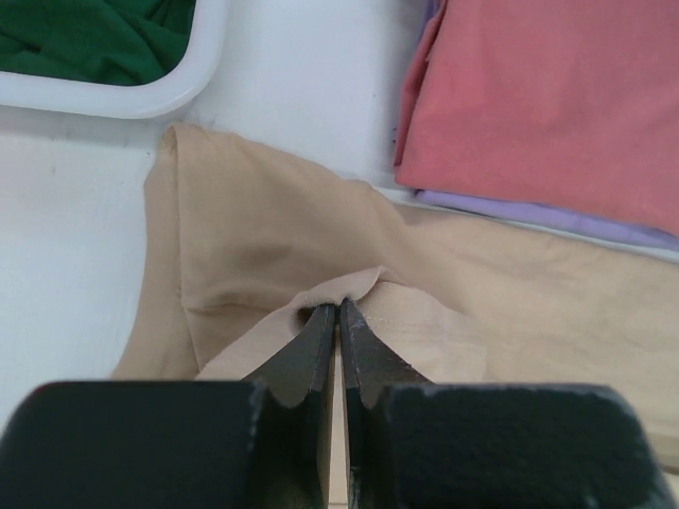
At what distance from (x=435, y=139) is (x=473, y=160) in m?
0.026

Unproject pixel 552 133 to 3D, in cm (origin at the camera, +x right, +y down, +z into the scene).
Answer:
(12.7, -7.7, 24.9)

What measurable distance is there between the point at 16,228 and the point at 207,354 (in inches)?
5.65

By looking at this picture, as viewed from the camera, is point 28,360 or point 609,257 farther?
point 609,257

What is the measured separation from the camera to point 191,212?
27.0 cm

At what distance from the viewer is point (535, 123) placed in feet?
0.813

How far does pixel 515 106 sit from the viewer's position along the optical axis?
247 mm

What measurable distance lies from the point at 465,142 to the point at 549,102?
57mm

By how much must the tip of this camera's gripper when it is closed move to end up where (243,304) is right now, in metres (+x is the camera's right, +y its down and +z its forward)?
(-0.061, 0.011, 0.117)

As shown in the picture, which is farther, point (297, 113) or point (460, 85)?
point (297, 113)

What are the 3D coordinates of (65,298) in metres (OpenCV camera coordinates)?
(-0.173, 0.023, 0.257)

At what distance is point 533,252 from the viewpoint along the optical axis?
0.966 feet

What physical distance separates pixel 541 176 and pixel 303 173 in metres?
0.148

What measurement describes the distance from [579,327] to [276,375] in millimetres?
282

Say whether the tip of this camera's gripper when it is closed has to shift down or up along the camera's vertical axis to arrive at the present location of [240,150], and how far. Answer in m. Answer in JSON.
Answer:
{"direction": "up", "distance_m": 0.089}

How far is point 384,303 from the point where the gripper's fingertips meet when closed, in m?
0.028

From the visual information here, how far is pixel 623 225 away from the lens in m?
0.284

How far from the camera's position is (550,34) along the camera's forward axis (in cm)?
25.1

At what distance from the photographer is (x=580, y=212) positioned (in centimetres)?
27.7

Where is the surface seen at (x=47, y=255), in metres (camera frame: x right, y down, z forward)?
(-0.185, -0.004, 0.259)

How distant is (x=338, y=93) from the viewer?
0.288 m

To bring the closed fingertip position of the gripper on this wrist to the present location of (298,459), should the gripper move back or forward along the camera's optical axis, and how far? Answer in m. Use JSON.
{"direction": "back", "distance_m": 0.093}

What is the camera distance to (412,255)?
28.3 cm

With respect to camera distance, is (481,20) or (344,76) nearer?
(481,20)
